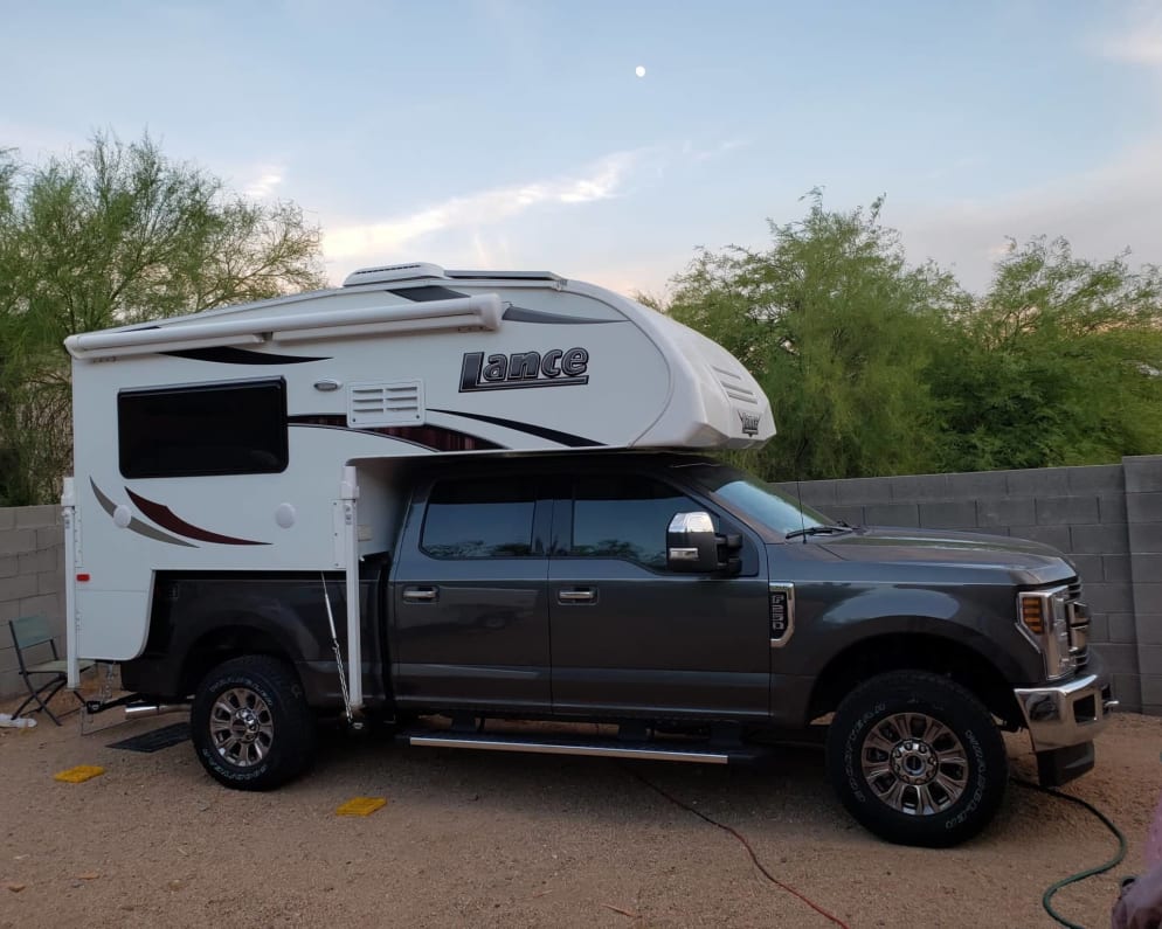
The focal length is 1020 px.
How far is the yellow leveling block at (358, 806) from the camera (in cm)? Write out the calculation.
Opposite edges: (338, 806), (383, 806)
Real size ≈ 26.3 cm
Size in the image = 383 - 338 = 45 px
Distance = focal length × real size / size in the image = 1020 × 26.3 / 45 = 596.1 cm
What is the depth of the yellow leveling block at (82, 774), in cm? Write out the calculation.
Opposite edges: (57, 781), (102, 767)
Real size ≈ 31.0 cm
Size in the image = √((102 - 57)² + (781 - 767)²) = 47 px
Distance = focal length × real size / size in the image = 1020 × 31.0 / 47 = 672.8 cm
